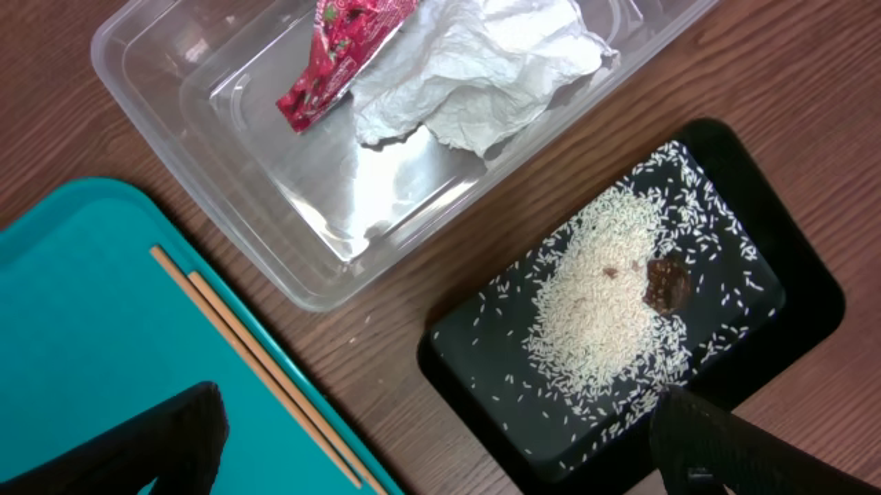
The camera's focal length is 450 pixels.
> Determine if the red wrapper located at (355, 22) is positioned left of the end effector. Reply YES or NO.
YES
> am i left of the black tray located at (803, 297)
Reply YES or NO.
YES
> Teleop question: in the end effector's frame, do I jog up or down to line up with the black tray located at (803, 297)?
Down
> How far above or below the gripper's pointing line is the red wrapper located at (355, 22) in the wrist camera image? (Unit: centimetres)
Up: 8.3 cm
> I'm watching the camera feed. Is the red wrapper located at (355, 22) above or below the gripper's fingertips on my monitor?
Above
